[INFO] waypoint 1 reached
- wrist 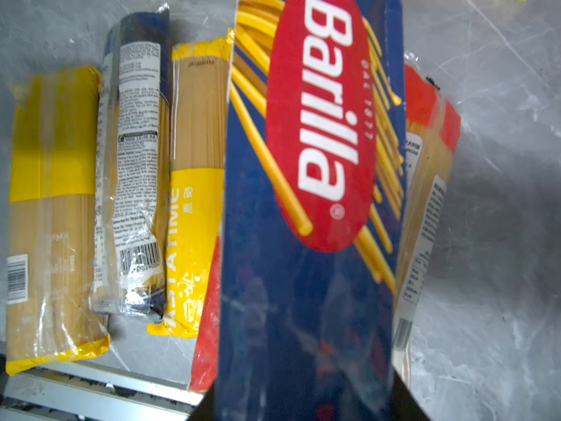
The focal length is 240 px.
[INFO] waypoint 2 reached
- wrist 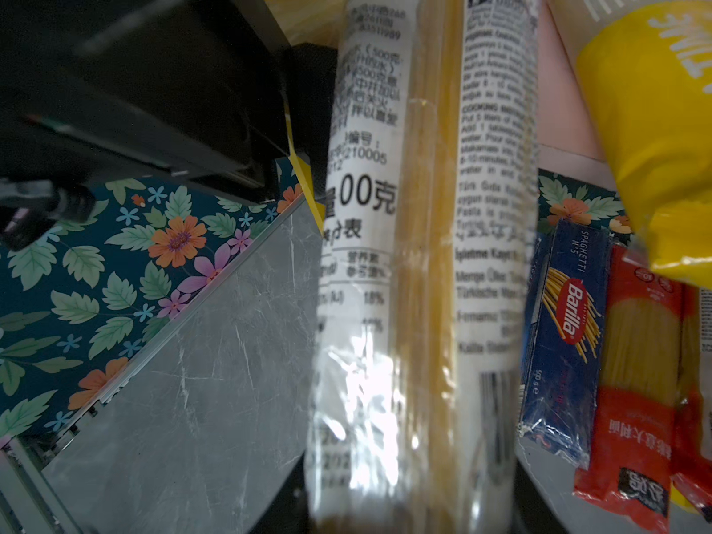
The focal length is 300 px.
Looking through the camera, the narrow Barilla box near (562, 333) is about twenty-nine centimetres away.
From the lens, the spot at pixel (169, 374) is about fifty-eight centimetres away.
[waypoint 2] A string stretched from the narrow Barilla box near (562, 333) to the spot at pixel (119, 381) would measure seventy-three centimetres.
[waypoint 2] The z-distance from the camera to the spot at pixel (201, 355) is fifty-eight centimetres.
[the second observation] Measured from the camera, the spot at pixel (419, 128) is seven centimetres away.
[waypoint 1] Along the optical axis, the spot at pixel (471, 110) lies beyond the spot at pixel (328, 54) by fifteen centimetres.
